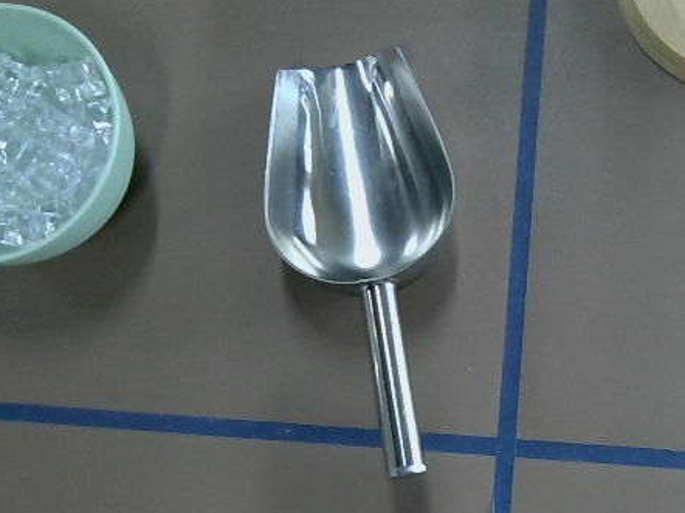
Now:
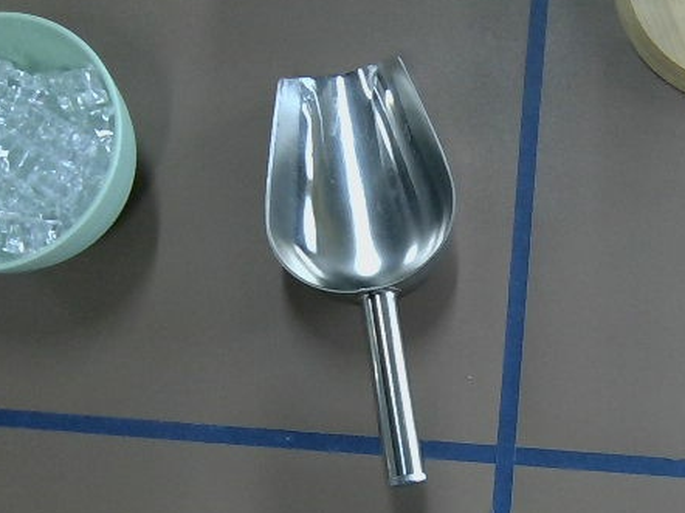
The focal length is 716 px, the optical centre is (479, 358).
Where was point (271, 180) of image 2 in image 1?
[270, 172]
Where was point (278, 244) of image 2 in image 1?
[277, 235]
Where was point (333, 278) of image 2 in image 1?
[333, 269]
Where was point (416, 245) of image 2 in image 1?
[415, 236]
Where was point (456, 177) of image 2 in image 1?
[455, 168]
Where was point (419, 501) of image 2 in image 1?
[419, 493]
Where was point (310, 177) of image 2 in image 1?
[309, 169]
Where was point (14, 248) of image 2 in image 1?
[12, 241]
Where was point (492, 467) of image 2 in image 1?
[492, 459]
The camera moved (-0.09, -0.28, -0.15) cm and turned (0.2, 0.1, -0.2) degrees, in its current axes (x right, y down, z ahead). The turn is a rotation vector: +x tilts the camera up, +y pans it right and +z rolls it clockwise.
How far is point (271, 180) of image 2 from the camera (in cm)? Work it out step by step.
In image 1: (270, 172)
Lens distortion: small
Corrected for the turn = (270, 172) rotated by (-0.2, -0.1, 0.2) degrees = (269, 174)
Shift in y = 174 - 180 = -6 px, too small to triangulate
Estimated depth ≈ 37.2 cm
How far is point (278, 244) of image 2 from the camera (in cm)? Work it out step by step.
In image 1: (277, 235)
Lens distortion: small
Corrected for the turn = (277, 235) rotated by (-0.2, -0.1, 0.2) degrees = (276, 237)
Shift in y = 237 - 244 = -7 px, too small to triangulate
Estimated depth ≈ 36.2 cm
